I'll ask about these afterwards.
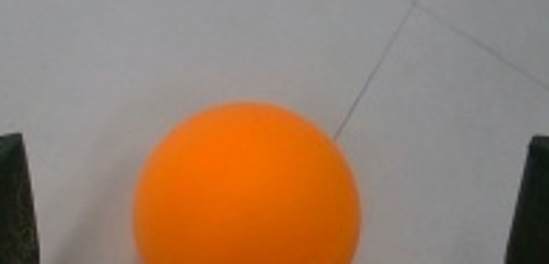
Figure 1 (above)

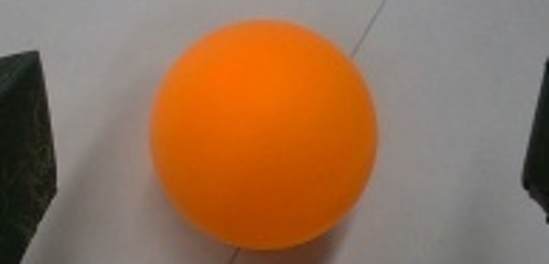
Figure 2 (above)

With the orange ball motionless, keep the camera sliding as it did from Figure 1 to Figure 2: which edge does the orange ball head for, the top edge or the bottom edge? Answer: the top edge
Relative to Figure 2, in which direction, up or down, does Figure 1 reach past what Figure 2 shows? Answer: up
